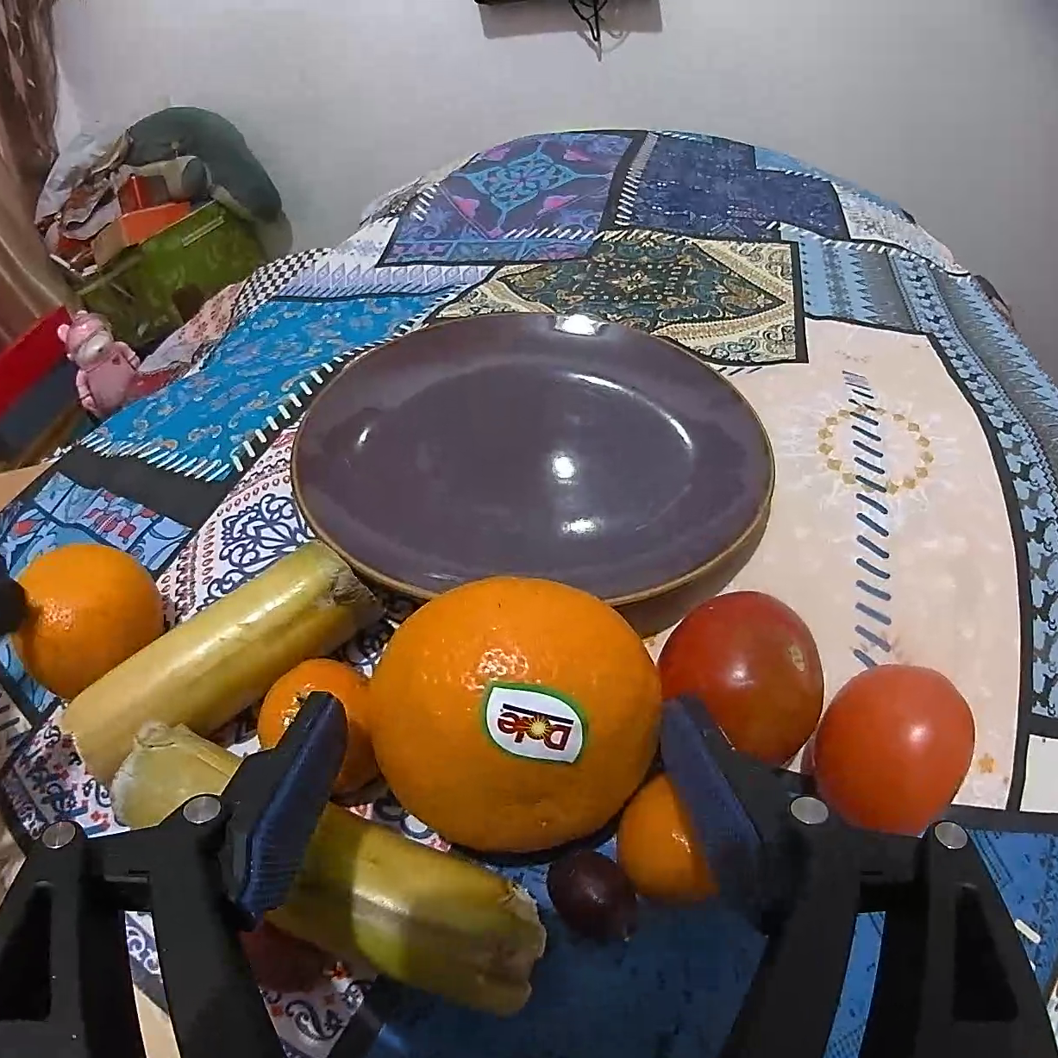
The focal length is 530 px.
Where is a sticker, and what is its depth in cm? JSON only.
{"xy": [513, 717], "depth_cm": 9.4}
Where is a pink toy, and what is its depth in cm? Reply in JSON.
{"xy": [101, 353], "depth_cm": 68.4}
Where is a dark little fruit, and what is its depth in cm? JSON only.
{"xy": [590, 894], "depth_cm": 10.4}
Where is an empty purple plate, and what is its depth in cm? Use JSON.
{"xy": [531, 466], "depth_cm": 20.7}
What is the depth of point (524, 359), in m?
0.25
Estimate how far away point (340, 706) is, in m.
0.11
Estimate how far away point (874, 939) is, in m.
0.09
